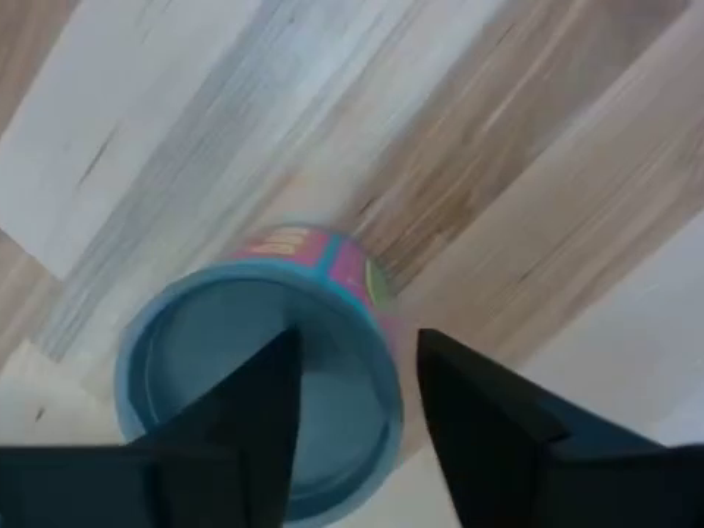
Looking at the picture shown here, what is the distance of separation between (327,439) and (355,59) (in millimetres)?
109

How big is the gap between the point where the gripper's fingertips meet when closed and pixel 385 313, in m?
0.018

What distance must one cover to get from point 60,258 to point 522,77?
16.8cm

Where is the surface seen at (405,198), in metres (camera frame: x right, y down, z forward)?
(0.017, -0.021, 0.153)

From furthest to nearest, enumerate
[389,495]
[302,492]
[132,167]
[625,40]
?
1. [389,495]
2. [132,167]
3. [625,40]
4. [302,492]

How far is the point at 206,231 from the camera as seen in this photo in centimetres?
16.1

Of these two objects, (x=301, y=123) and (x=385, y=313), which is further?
(x=301, y=123)

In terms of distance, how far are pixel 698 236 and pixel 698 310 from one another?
0.075ft

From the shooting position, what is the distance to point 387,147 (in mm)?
150

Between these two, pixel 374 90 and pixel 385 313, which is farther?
pixel 374 90

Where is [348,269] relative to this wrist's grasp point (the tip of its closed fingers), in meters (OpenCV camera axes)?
(-0.002, -0.019, 0.007)

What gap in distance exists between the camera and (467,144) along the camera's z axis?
0.485 ft

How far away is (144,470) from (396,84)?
0.134 metres

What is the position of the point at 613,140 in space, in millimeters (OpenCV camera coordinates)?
(75, -36, 143)

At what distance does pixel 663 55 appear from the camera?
13.7 cm

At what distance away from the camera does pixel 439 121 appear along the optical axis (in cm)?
14.7

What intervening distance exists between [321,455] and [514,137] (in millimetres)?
105

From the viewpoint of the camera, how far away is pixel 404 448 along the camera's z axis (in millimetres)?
174

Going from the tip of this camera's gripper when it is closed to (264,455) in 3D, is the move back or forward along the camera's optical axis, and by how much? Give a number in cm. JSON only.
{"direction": "back", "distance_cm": 4.1}

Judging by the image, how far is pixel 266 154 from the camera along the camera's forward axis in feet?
0.503

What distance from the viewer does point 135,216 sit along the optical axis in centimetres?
16.2

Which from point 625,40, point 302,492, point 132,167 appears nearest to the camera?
point 302,492

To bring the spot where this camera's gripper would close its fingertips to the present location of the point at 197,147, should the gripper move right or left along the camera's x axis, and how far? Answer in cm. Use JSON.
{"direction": "left", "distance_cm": 5.2}

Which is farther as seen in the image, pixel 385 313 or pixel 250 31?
pixel 250 31

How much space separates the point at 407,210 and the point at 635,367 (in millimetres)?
89

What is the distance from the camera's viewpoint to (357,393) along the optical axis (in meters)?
0.108

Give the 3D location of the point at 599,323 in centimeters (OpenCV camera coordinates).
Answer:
(7.8, 1.9, 15.7)
